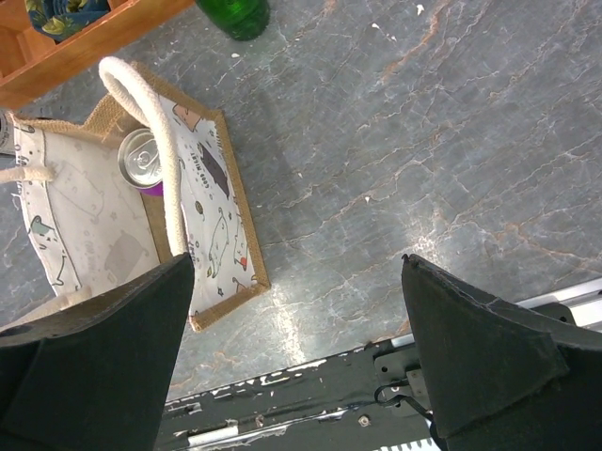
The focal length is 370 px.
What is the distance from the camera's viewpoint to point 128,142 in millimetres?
332

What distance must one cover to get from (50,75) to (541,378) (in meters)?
0.574

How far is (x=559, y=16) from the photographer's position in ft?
1.161

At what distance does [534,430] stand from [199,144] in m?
0.342

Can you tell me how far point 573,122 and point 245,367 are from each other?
0.436 m

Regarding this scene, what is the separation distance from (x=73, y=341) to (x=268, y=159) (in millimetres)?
365

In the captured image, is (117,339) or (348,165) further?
(348,165)

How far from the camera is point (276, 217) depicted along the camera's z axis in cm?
42.2

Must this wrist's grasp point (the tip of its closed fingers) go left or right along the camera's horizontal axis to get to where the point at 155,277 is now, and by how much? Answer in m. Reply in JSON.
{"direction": "left", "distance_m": 0.043}

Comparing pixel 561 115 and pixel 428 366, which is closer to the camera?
pixel 428 366

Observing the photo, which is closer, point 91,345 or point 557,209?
point 91,345

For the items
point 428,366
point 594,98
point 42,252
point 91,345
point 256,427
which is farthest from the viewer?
point 256,427

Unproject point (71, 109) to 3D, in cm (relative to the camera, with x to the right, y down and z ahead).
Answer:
(-30.1, -15.4, 47.7)

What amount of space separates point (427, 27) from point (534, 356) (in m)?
0.400

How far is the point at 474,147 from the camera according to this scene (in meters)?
0.374

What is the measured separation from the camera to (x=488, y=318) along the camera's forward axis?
84mm

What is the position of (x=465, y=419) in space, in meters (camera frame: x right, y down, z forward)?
(0.042, 0.050, 0.093)

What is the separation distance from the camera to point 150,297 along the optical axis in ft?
0.349

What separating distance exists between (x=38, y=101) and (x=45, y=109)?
0.017 metres

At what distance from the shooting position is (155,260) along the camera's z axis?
1.465 feet

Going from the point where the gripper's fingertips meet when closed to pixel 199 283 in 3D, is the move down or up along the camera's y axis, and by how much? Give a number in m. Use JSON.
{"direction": "down", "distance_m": 0.028}

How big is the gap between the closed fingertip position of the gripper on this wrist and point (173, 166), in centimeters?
10.3

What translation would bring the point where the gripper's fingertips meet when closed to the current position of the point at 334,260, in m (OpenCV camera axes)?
(0.039, 0.021, 0.259)

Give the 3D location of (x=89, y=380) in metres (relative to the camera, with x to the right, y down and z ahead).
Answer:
(-0.044, 0.032, 0.076)

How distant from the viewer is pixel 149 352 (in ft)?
0.346

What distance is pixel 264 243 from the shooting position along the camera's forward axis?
426 millimetres

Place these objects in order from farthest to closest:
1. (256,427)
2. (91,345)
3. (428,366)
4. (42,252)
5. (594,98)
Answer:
(256,427) → (594,98) → (42,252) → (428,366) → (91,345)
